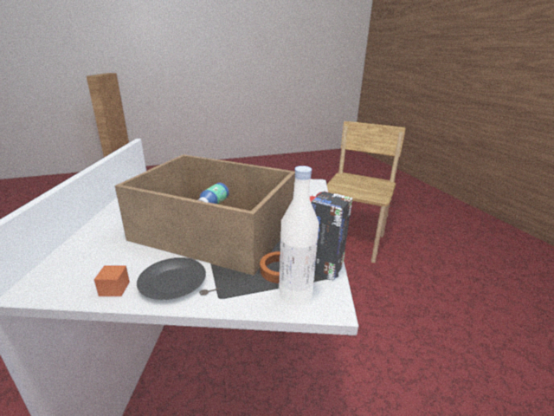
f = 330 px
<question>The plate at (x=170, y=278) vs the bottle at (x=215, y=194): is the first one nearer the camera?</question>
<answer>yes</answer>
<question>I'd like the distance from the camera to the box at (x=331, y=232). Use a full sentence.</question>
<answer>In camera coordinates, the box at (x=331, y=232) has a depth of 0.743 m.</answer>
<question>is the surface at (x=165, y=411) nearer to camera compared to the surface at (x=250, y=342)</question>
<answer>yes</answer>
